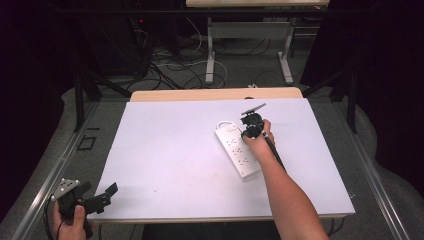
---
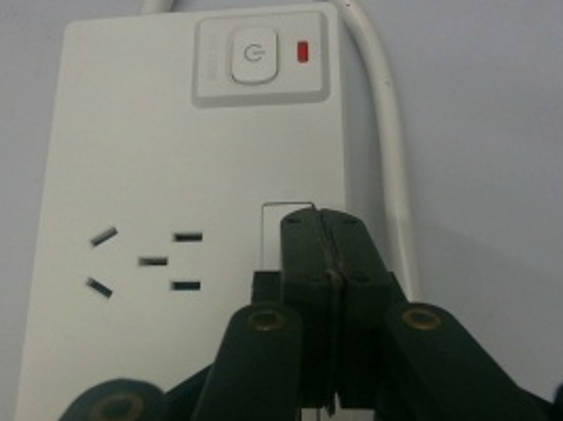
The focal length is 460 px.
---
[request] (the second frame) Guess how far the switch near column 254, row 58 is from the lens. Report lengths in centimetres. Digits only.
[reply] 12.7
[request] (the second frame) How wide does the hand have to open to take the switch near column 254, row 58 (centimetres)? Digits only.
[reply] 1.3
